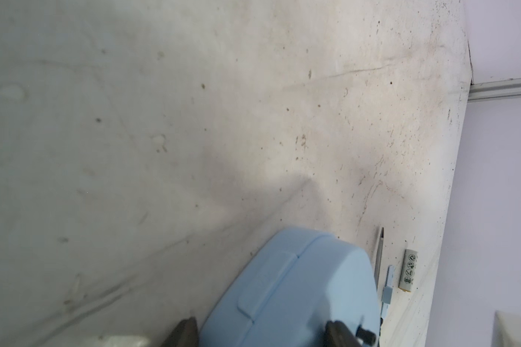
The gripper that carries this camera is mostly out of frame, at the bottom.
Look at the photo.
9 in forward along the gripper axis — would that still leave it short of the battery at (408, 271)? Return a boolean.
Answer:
false
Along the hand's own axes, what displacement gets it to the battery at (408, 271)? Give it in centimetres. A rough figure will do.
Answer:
right: 18 cm / down: 14 cm / forward: 18 cm
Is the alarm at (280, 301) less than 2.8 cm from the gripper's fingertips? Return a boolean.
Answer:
true
